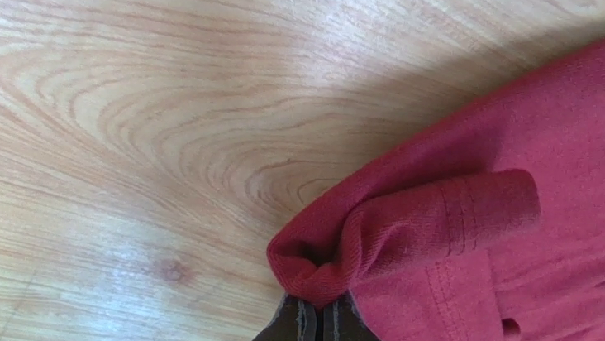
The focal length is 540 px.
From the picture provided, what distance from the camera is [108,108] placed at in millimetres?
140

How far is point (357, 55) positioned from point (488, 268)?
0.341ft

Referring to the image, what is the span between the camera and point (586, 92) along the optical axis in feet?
0.51

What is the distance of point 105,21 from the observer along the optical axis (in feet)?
0.41

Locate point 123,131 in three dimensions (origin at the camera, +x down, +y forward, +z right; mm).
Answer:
(-10, 145, -47)

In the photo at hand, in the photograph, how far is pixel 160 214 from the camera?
166mm

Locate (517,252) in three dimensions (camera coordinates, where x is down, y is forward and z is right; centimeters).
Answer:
(3.1, 20.1, 8.3)

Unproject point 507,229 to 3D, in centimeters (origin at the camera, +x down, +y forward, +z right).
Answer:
(1.7, 15.0, 5.9)

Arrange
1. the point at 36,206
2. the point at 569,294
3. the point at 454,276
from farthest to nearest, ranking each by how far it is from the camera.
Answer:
the point at 569,294 → the point at 454,276 → the point at 36,206

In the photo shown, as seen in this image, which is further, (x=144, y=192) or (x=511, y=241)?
(x=511, y=241)

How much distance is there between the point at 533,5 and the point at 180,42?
0.298 ft

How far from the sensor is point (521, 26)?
0.15 metres

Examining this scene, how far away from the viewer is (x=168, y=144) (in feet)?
0.49

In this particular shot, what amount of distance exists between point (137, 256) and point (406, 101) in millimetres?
99

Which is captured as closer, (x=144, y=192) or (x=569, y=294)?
(x=144, y=192)

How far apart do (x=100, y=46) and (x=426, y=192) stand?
91mm

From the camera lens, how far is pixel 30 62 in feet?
0.42

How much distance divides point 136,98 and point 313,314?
7.1cm

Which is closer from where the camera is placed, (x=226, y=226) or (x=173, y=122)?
(x=173, y=122)

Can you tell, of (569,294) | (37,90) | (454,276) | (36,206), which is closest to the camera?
(37,90)

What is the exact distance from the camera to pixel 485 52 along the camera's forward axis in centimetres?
14.9

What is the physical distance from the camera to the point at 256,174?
0.532ft

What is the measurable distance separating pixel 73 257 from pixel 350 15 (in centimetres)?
11.3
